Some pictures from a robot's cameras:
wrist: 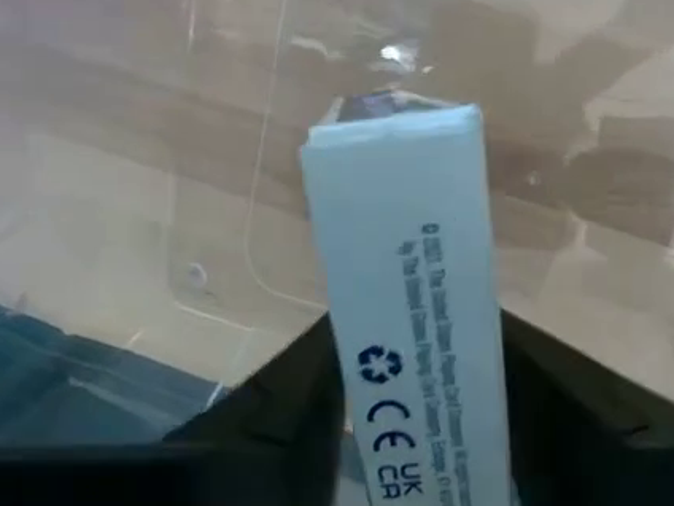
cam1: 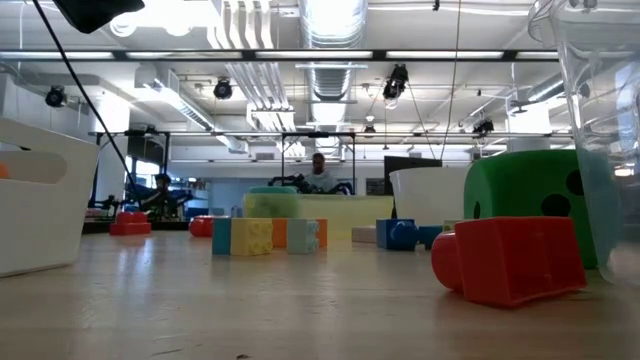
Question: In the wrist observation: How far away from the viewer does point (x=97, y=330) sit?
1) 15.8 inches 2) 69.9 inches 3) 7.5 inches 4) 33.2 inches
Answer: 3

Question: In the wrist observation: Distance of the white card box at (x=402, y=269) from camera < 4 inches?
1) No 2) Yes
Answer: 2

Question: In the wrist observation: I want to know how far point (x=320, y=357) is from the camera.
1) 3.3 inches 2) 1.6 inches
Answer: 1

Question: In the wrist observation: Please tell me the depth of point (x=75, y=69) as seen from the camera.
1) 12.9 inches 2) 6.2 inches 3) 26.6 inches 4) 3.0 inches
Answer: 2

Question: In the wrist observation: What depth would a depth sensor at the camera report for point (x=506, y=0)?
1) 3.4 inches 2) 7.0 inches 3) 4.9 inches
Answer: 3

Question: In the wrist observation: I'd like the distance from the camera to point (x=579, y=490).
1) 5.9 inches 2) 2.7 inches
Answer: 2

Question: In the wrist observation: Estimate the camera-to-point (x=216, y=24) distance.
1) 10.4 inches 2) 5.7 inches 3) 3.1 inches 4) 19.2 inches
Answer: 2

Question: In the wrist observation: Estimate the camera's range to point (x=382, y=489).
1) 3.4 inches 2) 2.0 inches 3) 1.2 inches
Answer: 1

